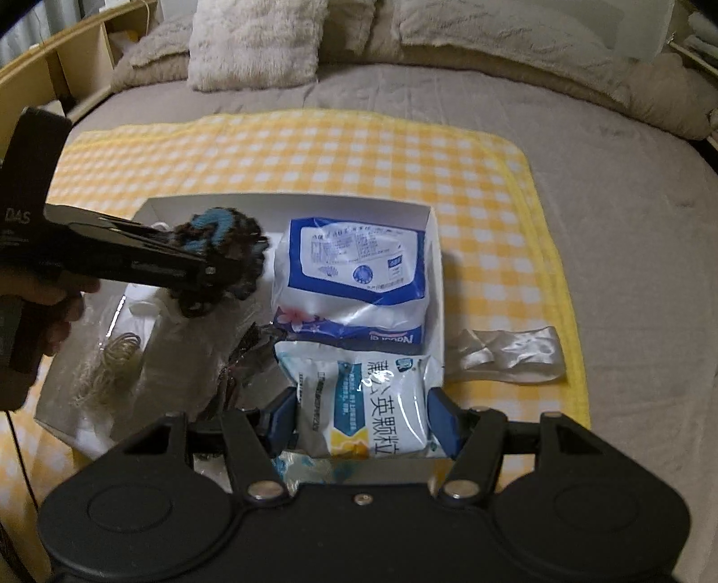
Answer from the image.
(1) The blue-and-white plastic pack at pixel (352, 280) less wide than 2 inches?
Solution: No
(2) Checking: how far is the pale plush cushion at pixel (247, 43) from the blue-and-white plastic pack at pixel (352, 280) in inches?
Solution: 25.8 inches
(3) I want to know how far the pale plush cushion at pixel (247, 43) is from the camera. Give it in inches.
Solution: 19.9 inches
